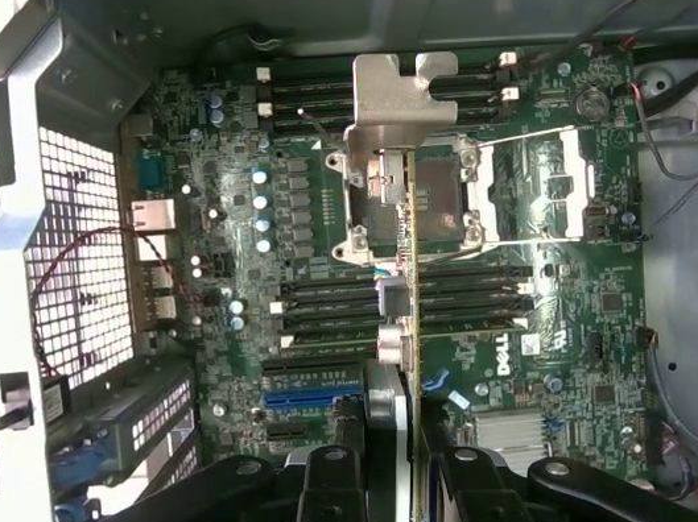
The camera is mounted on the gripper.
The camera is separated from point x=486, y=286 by 316 mm.
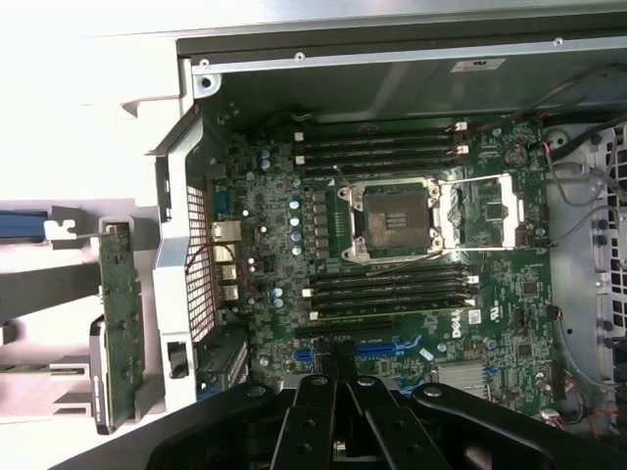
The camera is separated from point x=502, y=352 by 357 mm.
